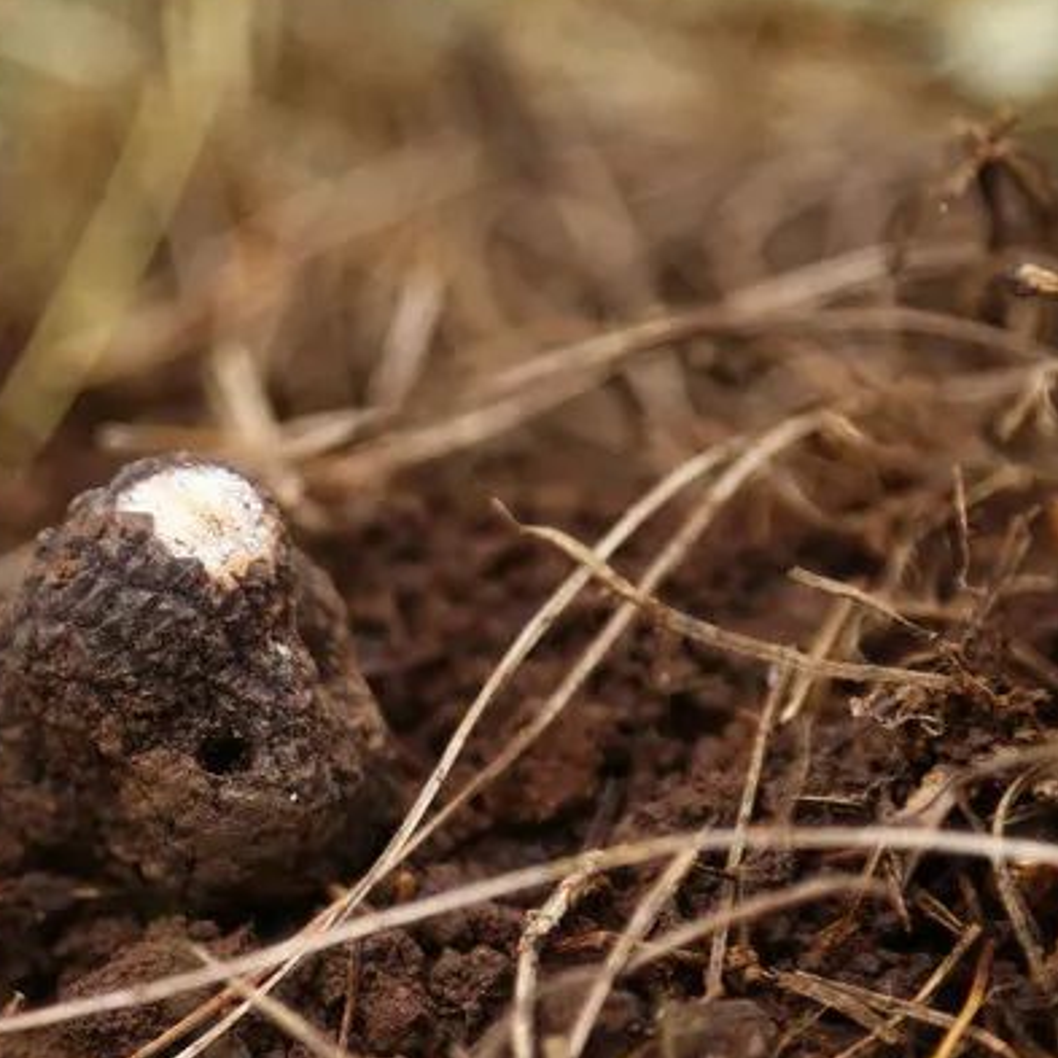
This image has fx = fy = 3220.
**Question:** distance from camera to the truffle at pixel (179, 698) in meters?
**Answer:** I'd estimate 0.258 m.

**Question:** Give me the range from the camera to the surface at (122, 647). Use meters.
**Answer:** Close to 0.256 m.

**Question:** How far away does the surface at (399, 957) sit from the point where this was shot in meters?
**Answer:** Depth: 0.258 m.

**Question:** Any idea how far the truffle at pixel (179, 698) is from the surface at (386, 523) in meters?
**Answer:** Roughly 0.050 m in a straight line.

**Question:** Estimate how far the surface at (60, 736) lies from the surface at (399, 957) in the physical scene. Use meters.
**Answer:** roughly 0.033 m

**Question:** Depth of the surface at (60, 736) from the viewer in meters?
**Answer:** 0.263 m, roughly.

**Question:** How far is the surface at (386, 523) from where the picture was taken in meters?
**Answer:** About 0.301 m.

